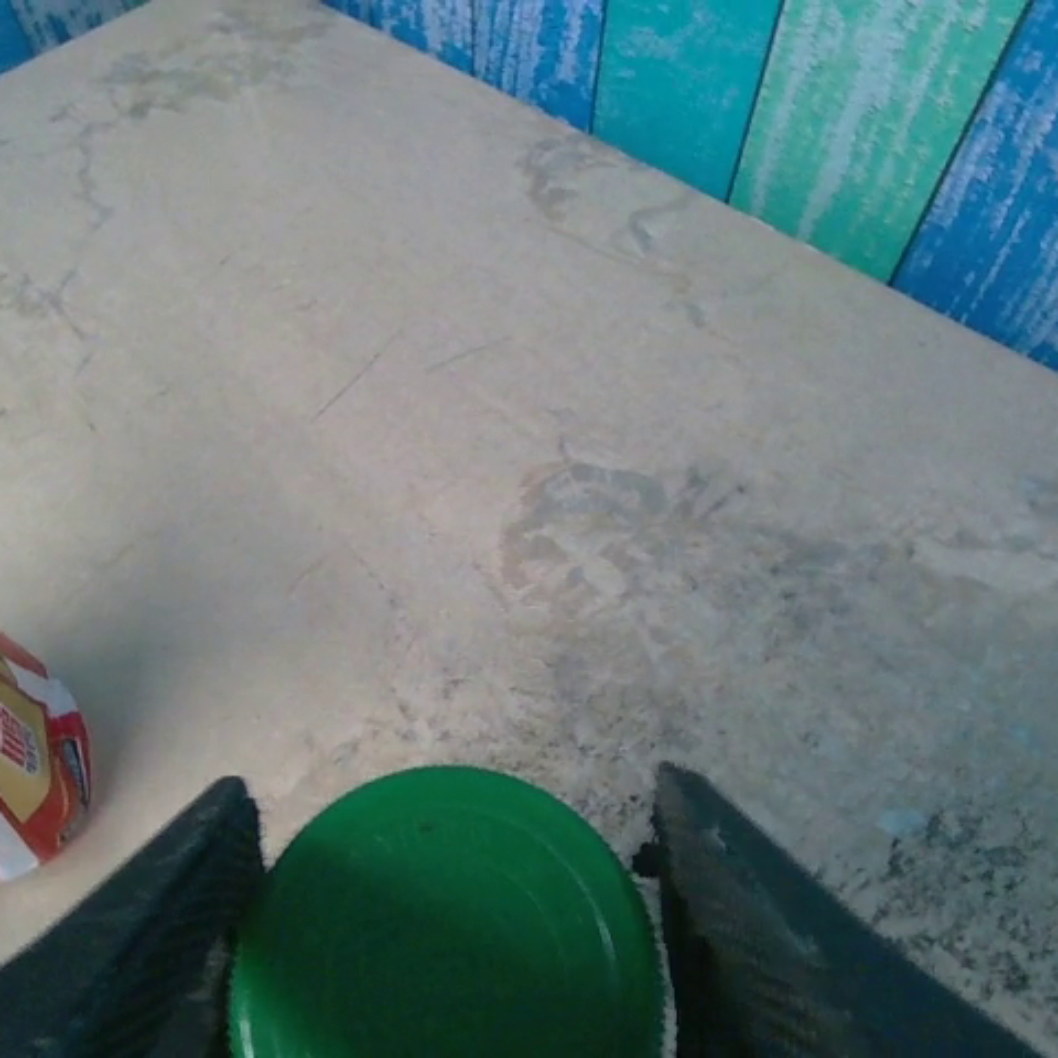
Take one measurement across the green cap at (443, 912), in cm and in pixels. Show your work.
Physical size ≈ 3.8 cm
Endpoints: (250, 912), (644, 912)
Size in pixels = 644 − 250 = 394 px
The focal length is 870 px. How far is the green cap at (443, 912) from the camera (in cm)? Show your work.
Distance = focal length × physical size ÷ size in pixels = 870 × 3.8 ÷ 394 = 8.4 cm
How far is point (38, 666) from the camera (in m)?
0.27
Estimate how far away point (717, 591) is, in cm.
31.8
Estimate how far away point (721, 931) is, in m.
0.07
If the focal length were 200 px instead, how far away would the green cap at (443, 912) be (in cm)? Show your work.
Distance = focal length × physical size ÷ size in pixels = 200 × 3.8 ÷ 394 = 1.9 cm
